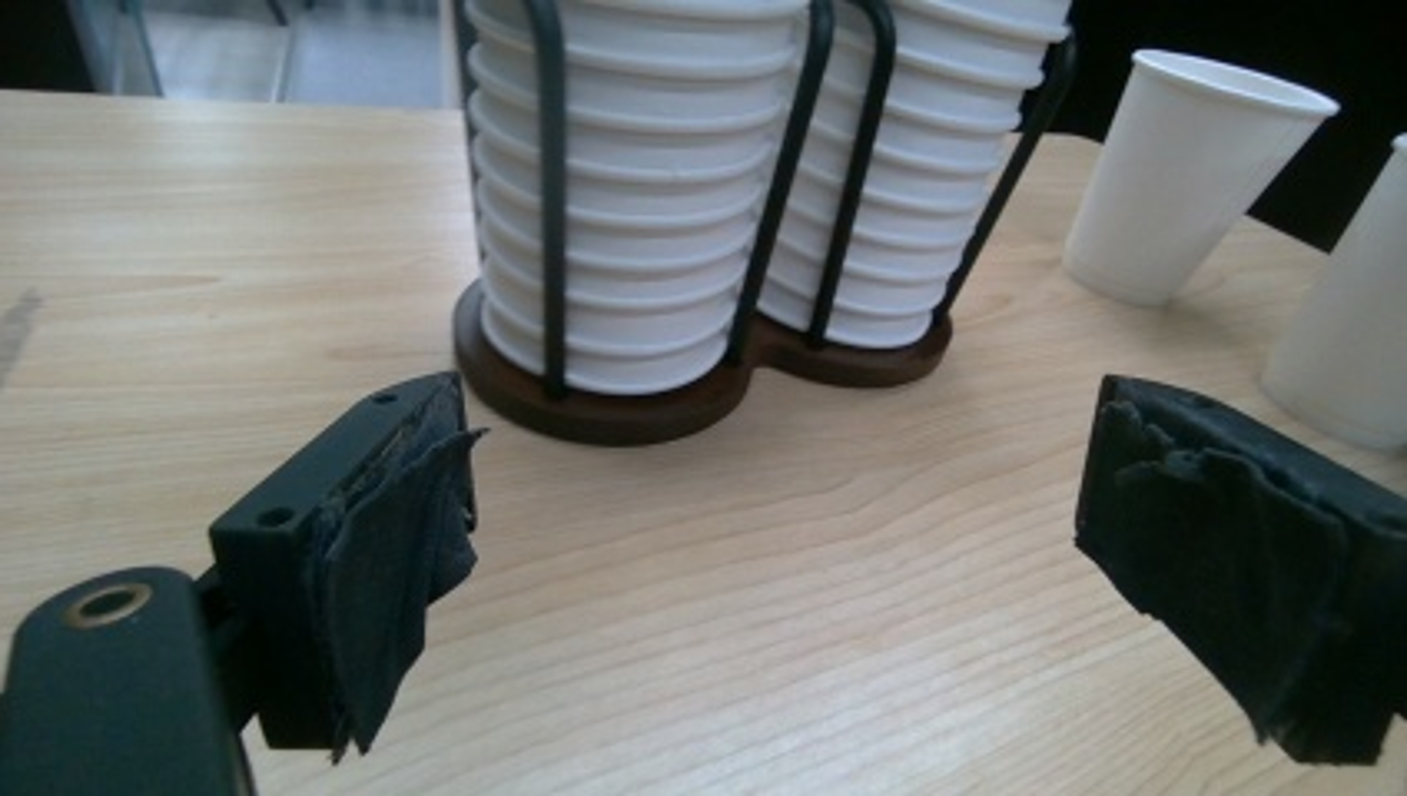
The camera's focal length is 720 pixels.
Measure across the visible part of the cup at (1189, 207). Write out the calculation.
Physical size ~ 12.6 cm
Edges: (1154, 302), (1241, 69)
Size in pixels = sqrt((1241 - 1154)**2 + (302 - 69)**2) = 249 px
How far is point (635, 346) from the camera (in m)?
0.22
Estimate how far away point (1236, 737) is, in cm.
18.1
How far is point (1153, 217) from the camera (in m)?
0.35
